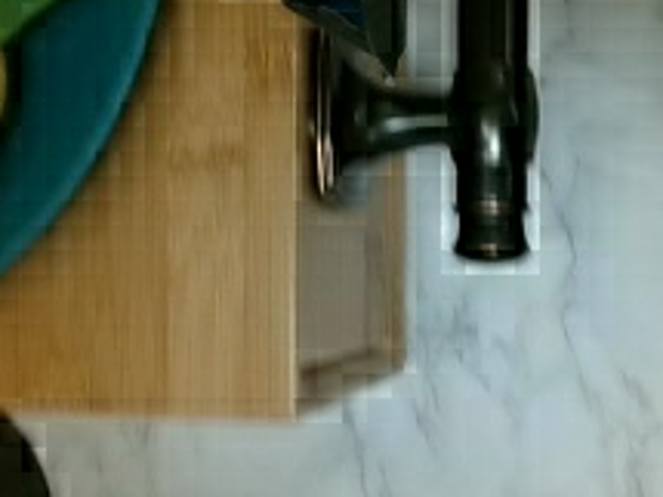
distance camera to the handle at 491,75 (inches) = 11
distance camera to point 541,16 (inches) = 14
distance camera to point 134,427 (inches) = 16
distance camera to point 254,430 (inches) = 16
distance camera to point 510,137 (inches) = 11
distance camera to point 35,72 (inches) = 11
